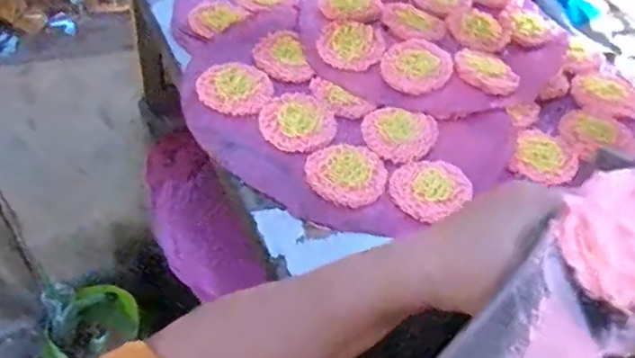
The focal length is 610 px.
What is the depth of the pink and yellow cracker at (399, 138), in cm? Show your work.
Edge pixels: (361, 133), (438, 133)
Physical size ≈ 8.2 cm
Apparent size = 438 - 361 = 77 px
Distance from the camera = focal length · physical size / apparent size = 610 · 8.2 / 77 = 65.0 cm
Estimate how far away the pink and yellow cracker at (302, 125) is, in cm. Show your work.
Edge pixels: (258, 123), (337, 123)
Physical size ≈ 8.3 cm
Apparent size = 337 - 258 = 79 px
Distance from the camera = focal length · physical size / apparent size = 610 · 8.3 / 79 = 64.1 cm
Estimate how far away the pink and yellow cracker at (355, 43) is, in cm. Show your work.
Edge pixels: (316, 46), (385, 46)
Physical size ≈ 8.3 cm
Apparent size = 385 - 316 = 69 px
Distance from the camera = focal length · physical size / apparent size = 610 · 8.3 / 69 = 73.4 cm
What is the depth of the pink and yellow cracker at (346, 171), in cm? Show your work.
Edge pixels: (306, 176), (388, 176)
Physical size ≈ 8.1 cm
Apparent size = 388 - 306 = 82 px
Distance from the camera = focal length · physical size / apparent size = 610 · 8.1 / 82 = 60.3 cm
